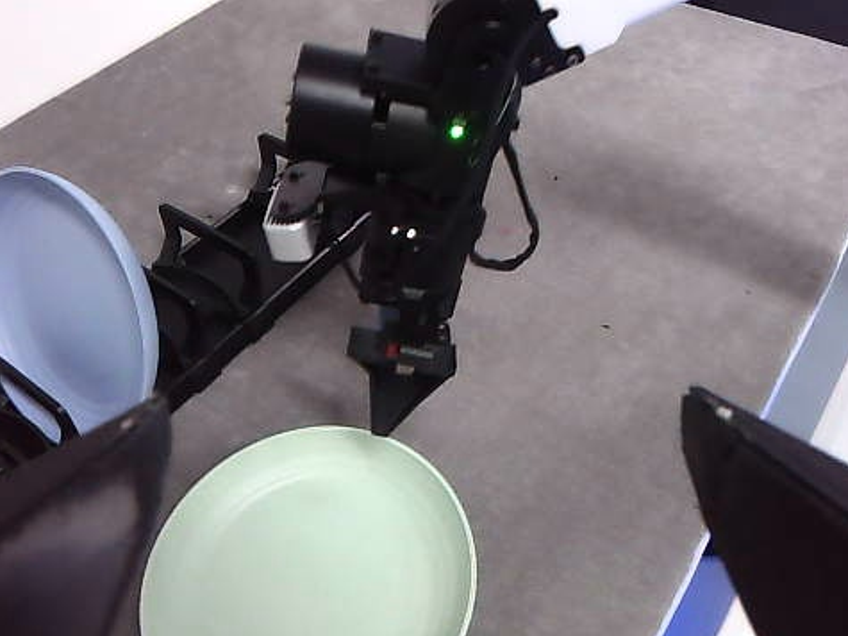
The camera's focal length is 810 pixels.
tip-to-green plate near (307, 558) offset (millimetres):
76 to the left; 290 down; 302 forward
